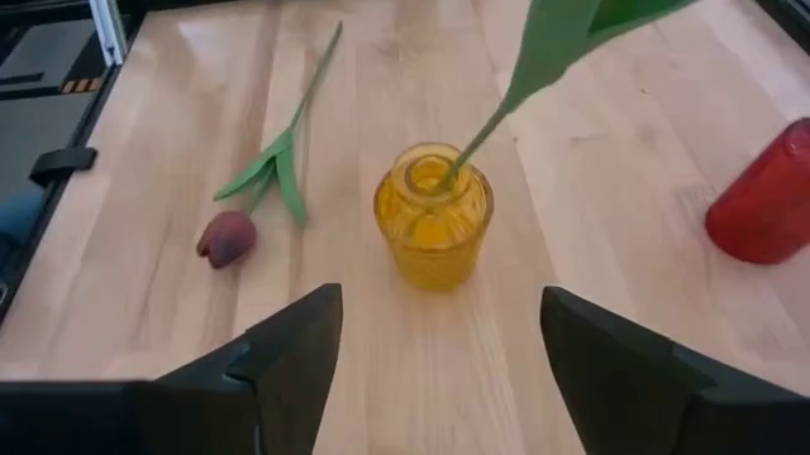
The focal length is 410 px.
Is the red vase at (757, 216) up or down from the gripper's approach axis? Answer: down
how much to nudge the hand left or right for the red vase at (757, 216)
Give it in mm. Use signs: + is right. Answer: 216
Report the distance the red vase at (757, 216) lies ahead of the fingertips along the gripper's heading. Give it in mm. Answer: 154
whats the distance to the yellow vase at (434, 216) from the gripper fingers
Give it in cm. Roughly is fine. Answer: 12
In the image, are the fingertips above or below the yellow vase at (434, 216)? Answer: below
